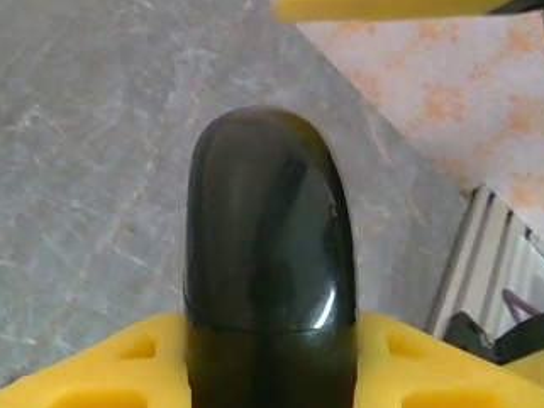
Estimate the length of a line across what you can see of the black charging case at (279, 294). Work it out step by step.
Actual span ≈ 1.9 cm
Endpoints: (183, 299), (354, 291)
Span in the image = √((354 − 183)² + (299 − 291)²) = 171 px
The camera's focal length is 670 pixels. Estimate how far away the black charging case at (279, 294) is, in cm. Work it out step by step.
Distance = focal length × actual span / span in the image = 670 × 1.9 / 171 = 7.4 cm
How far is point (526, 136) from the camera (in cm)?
72.9
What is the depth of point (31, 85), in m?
0.47
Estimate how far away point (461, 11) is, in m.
0.14
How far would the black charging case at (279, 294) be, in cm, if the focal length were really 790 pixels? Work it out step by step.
Distance = focal length × actual span / span in the image = 790 × 1.9 / 171 = 8.8 cm
